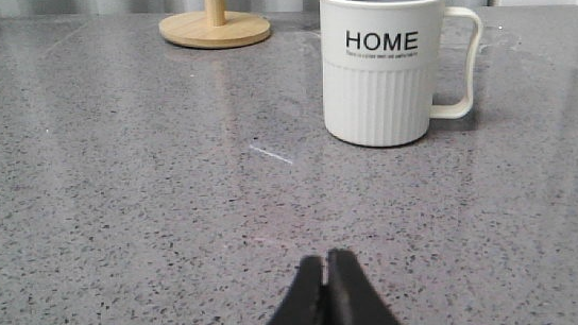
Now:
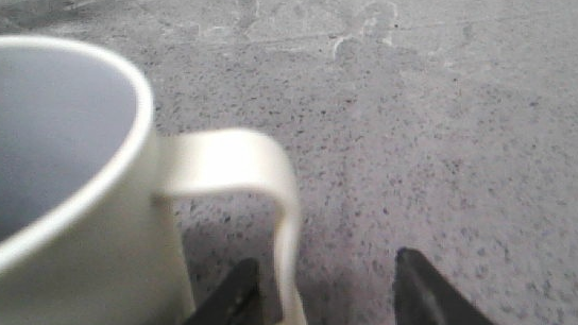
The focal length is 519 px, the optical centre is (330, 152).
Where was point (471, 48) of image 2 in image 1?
[566, 55]
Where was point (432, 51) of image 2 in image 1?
[541, 54]
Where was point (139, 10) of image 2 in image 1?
hidden
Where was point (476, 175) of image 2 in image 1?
[556, 93]
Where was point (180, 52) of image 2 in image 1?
hidden
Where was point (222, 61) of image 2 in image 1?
hidden
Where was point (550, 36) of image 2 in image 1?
out of view
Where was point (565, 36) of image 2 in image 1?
out of view
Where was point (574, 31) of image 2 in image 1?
out of view
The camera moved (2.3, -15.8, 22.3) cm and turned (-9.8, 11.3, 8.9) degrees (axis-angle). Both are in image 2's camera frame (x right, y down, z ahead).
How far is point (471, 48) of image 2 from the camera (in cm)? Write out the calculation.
Same point in image 1: (566, 55)
Lens distortion: small
With the camera's turn undone = (566, 55) rotated by (9.8, -11.3, -8.9) degrees = (436, -59)
Parallax in y = -59 - 48 = -107 px
Pixels from centre = -59 - 152 = -211 px
Depth = (focal length * move down - pixels from centre * move ahead) / parallax = (519 * (-15.8) - (-211) * 22.3) / (-107) = (-8200.2 - (-4705.3)) / (-107) = -3494.9 / (-107) = 32.7 cm
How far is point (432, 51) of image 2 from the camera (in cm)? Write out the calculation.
Same point in image 1: (541, 54)
Lens distortion: small
With the camera's turn undone = (541, 54) rotated by (9.8, -11.3, -8.9) degrees = (413, -58)
Parallax in y = -58 - 51 = -109 px
Pixels from centre = -58 - 152 = -210 px
Depth = (focal length * move down - pixels from centre * move ahead) / parallax = (519 * (-15.8) - (-210) * 22.3) / (-109) = (-8200.2 - (-4683)) / (-109) = -3517.2 / (-109) = 32.3 cm
